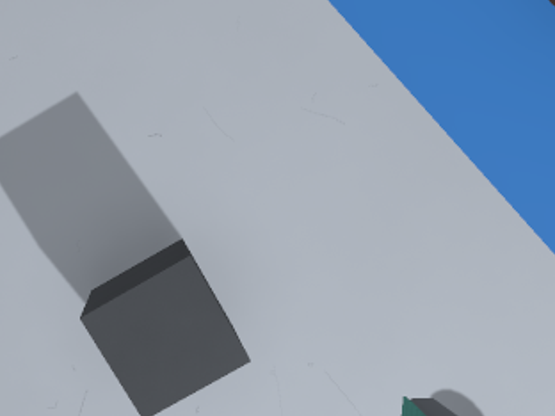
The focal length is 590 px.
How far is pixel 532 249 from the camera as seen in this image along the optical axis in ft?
0.991

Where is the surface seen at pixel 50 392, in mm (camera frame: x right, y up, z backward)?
(-107, -87, -257)

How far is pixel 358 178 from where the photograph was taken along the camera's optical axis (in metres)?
0.281

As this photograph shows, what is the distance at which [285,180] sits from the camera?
27.3 centimetres

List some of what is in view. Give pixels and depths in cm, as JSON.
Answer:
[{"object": "cube", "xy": [162, 329], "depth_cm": 21.8}]

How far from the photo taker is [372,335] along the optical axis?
28.9cm

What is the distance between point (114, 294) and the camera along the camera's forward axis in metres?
0.221

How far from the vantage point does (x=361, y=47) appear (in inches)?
10.86

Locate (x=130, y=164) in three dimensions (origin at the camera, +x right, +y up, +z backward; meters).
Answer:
(-0.066, 0.020, -0.257)

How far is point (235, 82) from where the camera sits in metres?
0.265

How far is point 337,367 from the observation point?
287 millimetres
